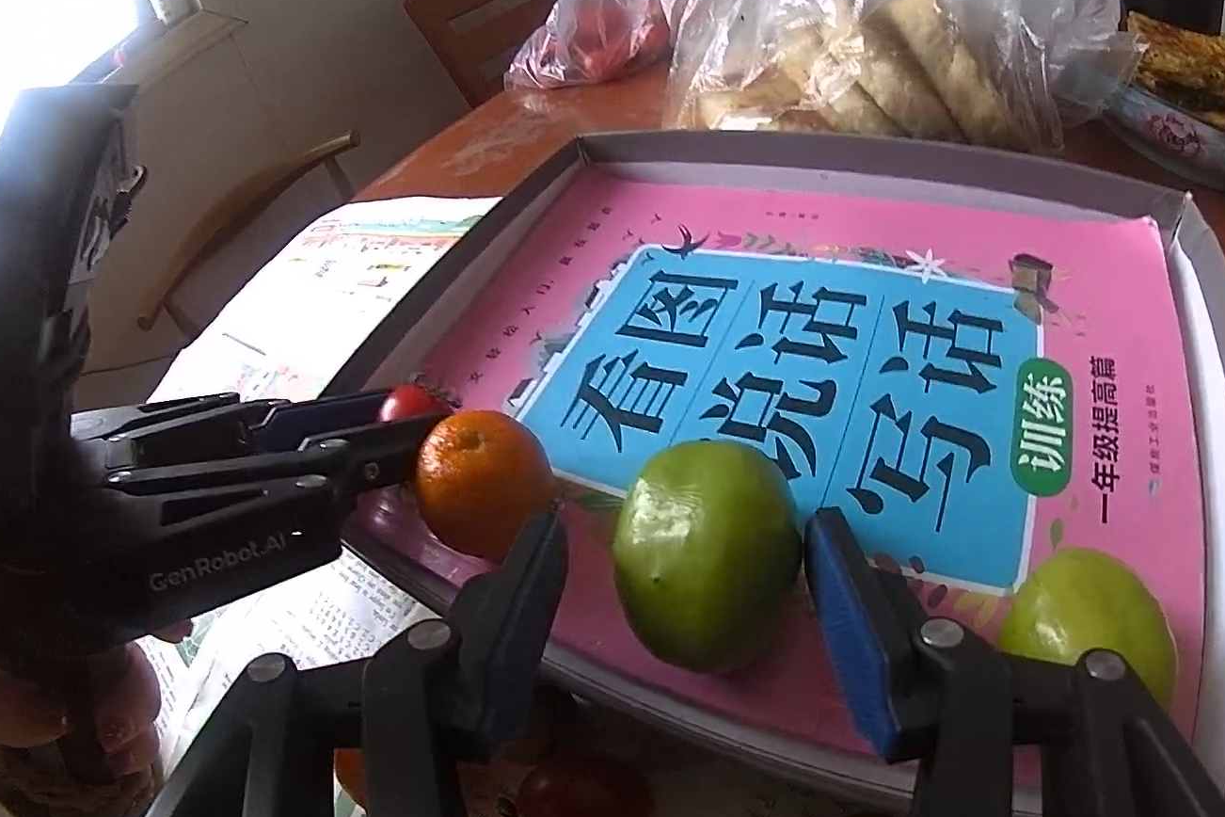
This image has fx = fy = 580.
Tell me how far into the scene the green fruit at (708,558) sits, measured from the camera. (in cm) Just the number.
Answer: 10.9
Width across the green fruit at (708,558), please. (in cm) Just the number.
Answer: 4.1
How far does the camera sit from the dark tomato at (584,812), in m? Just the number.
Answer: 0.096
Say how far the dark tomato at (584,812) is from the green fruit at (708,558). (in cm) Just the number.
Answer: 6.5
